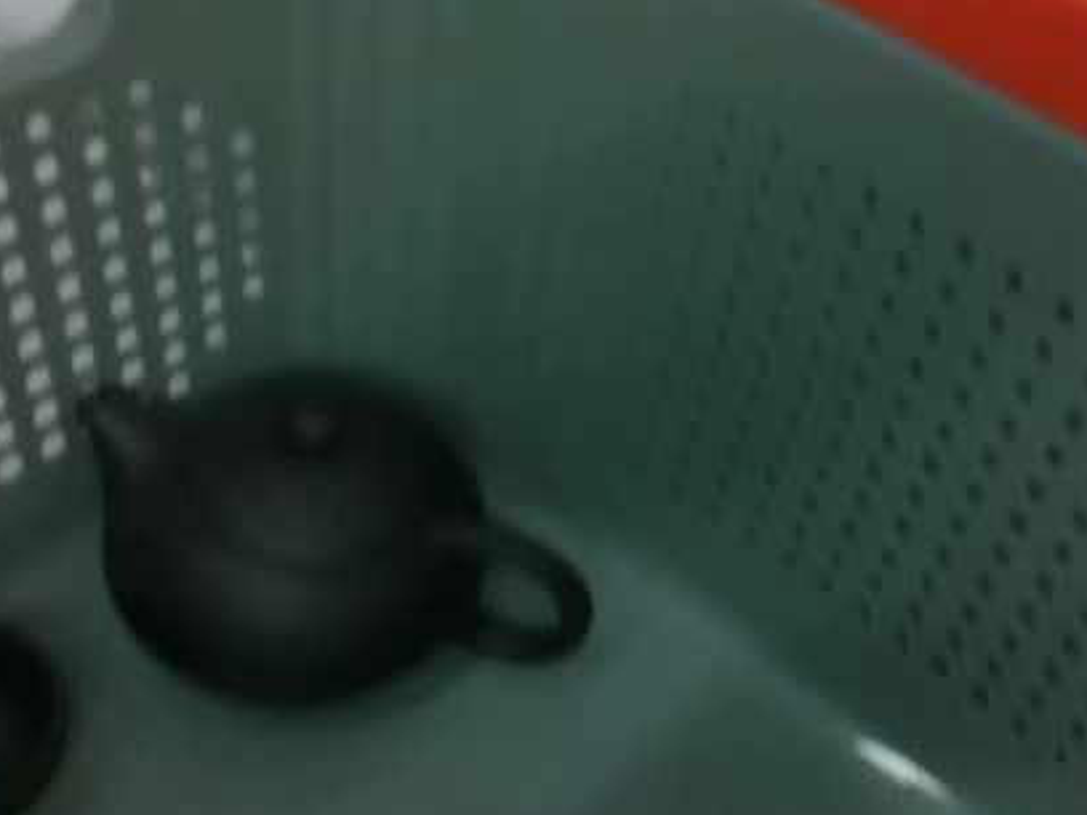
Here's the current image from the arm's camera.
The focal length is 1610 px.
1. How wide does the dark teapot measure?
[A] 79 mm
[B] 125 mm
A
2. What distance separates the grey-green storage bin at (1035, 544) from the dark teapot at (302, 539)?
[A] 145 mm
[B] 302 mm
A
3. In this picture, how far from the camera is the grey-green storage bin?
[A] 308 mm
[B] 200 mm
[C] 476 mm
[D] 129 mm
A
